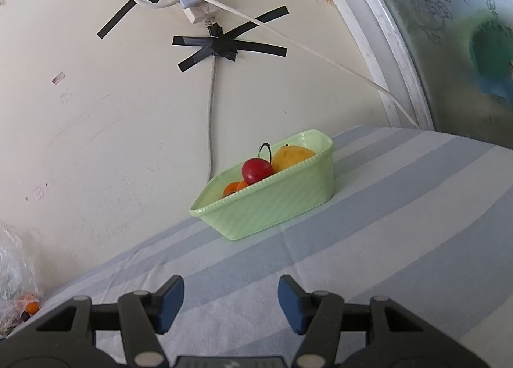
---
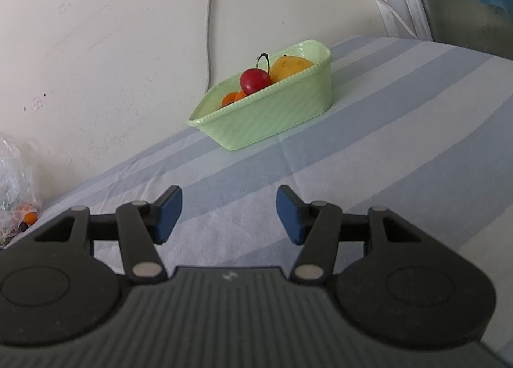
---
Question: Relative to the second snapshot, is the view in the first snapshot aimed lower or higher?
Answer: Higher.

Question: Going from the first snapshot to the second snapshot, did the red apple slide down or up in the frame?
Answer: Up.

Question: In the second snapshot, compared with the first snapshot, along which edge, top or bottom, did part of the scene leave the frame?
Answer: Top.

